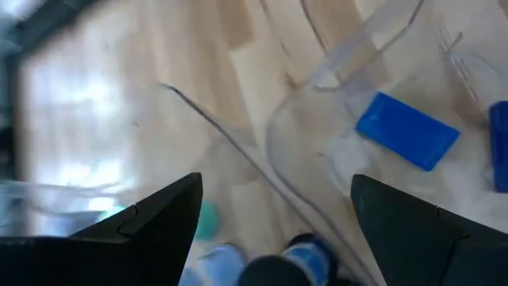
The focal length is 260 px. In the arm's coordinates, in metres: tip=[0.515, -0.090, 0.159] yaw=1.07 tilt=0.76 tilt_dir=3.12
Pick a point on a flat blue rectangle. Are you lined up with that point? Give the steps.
Flat blue rectangle: pixel (406, 130)
Spot straight below the gripper: (329, 209)
Gap right in the image ≈ 0.067 m
Gap up in the image ≈ 0.054 m
Image right, in the arm's axes = (cos(yaw), sin(yaw)) = (cos(1.07), sin(1.07)) = (0.480, 0.877)
Image up, in the arm's axes = (-sin(yaw), cos(yaw)) = (-0.877, 0.480)
Move = gap right × image right + gap up × image up = 0.067 × (0.480, 0.877) + 0.054 × (-0.877, 0.480) = (-0.015, 0.085) m
New position = tip + move = (0.515, -0.090) + (-0.015, 0.085) = (0.500, -0.005) m
Distance to move = √((-0.015)² + 0.085²) = 0.086 m
Lined up (within 0.02 m)? 0.086 ≥ 0.02, so no
